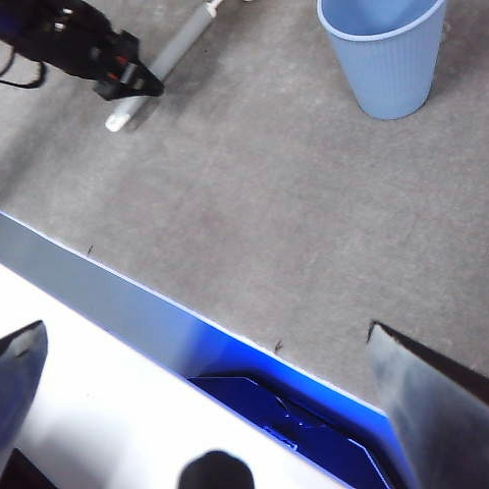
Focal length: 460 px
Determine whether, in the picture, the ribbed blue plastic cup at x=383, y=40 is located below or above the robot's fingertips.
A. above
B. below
A.
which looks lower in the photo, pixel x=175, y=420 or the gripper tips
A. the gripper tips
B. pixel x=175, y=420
B.
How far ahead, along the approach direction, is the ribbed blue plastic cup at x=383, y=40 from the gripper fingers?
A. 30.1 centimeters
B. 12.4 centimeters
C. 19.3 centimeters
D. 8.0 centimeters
C.
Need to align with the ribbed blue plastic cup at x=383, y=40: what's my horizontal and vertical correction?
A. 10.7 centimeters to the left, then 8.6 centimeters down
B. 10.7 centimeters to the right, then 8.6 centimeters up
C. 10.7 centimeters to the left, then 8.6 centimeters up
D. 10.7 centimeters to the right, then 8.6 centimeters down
B.
